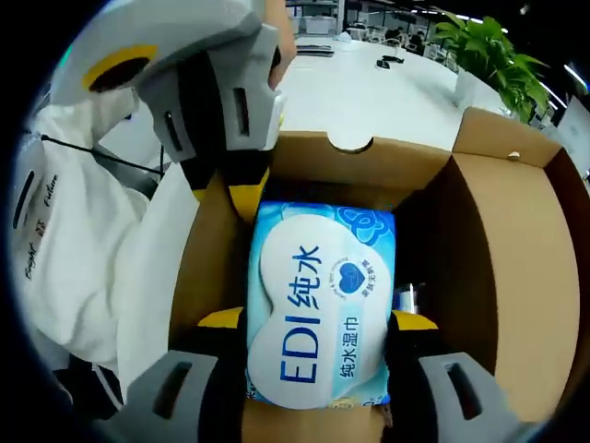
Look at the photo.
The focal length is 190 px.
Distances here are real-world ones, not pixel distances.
Operator: The point at (441, 168) and the point at (435, 253): distance? A rough figure will do.
Robot: 67 mm
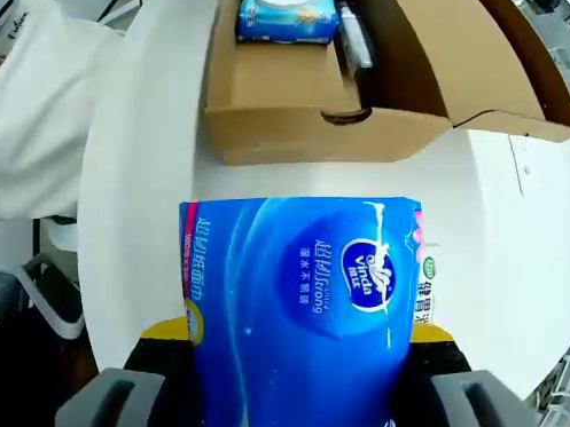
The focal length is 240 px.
Operator: The point at (224, 398) and the point at (431, 155): distance? A rough figure will do.
Robot: 270 mm
